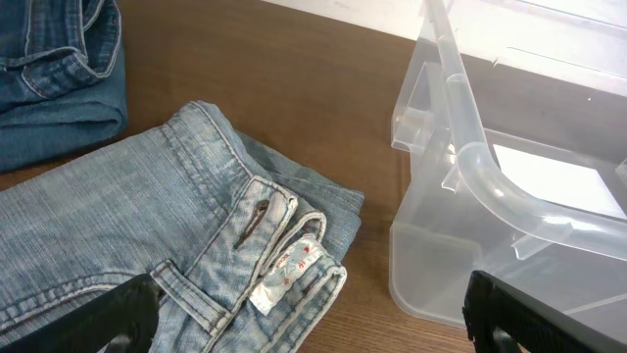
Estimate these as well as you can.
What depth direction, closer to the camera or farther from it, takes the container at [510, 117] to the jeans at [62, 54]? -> Closer
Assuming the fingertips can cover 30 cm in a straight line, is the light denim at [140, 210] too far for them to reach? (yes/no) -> No
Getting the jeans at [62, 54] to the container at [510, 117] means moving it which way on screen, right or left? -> Right
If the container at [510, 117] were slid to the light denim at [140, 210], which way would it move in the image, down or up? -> Down
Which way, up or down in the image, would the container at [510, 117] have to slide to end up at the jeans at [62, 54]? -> Up
